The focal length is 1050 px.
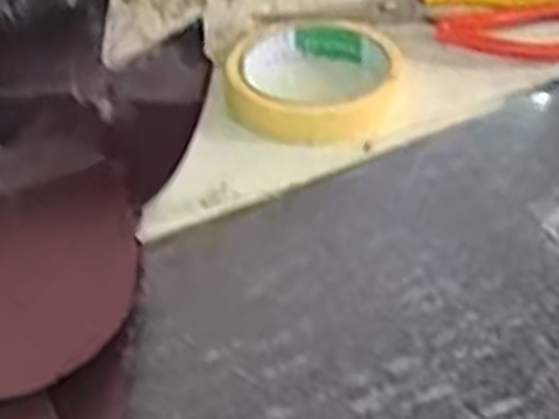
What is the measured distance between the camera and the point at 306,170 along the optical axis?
1.744ft

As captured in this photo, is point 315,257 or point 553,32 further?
point 553,32

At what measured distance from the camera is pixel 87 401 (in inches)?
15.11

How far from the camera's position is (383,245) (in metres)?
0.45

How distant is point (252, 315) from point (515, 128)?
0.17 m

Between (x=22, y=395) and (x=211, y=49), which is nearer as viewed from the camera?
(x=22, y=395)

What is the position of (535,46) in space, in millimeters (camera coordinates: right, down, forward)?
(142, -91, 596)

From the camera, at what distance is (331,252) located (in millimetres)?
452

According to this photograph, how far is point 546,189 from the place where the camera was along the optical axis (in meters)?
0.48

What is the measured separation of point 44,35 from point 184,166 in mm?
96

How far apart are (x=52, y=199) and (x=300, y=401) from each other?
15.3 cm

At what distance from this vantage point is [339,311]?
427 millimetres

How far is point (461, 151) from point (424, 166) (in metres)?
0.02

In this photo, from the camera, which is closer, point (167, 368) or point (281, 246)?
point (167, 368)

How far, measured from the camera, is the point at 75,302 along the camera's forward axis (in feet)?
1.37

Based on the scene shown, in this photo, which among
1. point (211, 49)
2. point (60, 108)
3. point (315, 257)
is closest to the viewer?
point (315, 257)

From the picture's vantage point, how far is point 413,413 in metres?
0.39

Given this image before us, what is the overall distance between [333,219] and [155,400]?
4.70 inches

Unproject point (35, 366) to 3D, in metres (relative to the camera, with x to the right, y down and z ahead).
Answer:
(-0.089, 0.058, 0.384)

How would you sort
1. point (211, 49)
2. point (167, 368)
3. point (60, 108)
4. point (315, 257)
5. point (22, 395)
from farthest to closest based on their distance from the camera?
1. point (211, 49)
2. point (60, 108)
3. point (315, 257)
4. point (167, 368)
5. point (22, 395)

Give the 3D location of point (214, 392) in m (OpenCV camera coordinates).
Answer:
(-0.024, 0.069, 0.398)

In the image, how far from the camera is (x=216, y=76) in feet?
1.84

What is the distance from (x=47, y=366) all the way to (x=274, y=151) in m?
0.20
